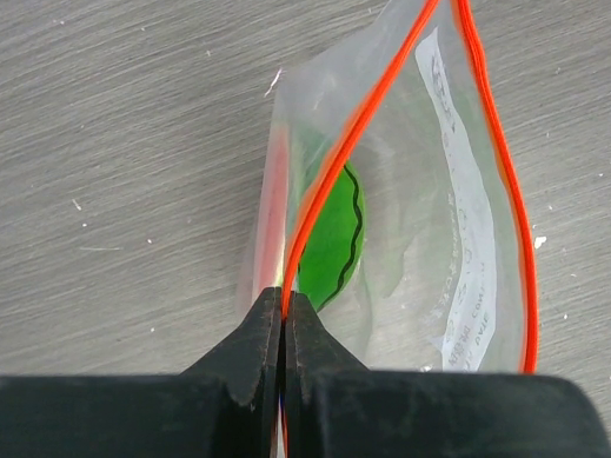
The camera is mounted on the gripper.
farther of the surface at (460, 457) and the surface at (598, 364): the surface at (598, 364)
